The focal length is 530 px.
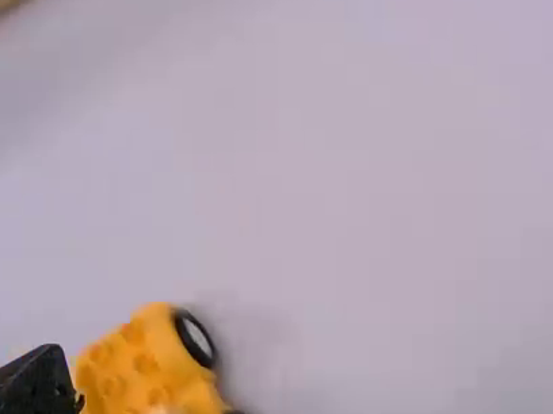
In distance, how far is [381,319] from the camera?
0.219 meters

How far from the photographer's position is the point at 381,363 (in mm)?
212

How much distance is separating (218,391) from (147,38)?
0.716 ft

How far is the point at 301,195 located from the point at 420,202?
0.056 m

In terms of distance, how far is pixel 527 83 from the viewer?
237 millimetres

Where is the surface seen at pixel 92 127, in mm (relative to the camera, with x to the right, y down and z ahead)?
(-106, -47, 318)

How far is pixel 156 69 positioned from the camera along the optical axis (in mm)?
321

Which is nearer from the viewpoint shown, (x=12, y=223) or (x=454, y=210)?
(x=454, y=210)

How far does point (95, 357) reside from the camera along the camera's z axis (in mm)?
228

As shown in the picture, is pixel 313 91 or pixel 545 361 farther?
pixel 313 91

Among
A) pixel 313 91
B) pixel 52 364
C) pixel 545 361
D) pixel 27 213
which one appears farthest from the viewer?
pixel 27 213

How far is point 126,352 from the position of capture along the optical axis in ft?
0.742

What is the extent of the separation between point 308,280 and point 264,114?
95 mm

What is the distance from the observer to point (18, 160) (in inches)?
12.90

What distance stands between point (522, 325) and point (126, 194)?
20.3cm

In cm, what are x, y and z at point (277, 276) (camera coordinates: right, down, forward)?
(0.1, 3.1, 24.2)

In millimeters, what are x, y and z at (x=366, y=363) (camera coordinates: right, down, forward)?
(36, 63, 214)

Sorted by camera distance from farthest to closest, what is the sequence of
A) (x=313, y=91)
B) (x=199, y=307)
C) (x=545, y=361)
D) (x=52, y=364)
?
(x=313, y=91) → (x=199, y=307) → (x=545, y=361) → (x=52, y=364)

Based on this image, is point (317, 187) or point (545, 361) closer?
point (545, 361)

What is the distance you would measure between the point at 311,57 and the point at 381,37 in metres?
0.039

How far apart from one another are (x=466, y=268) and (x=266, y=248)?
90 mm

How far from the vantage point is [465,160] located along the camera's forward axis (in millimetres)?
233

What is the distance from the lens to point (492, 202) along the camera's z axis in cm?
22.1
